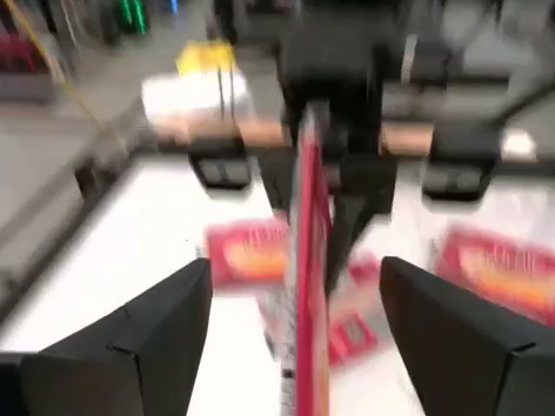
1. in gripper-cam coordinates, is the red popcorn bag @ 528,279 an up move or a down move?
Down
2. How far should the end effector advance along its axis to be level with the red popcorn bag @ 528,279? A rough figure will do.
0.27 metres
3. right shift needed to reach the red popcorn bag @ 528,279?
Yes
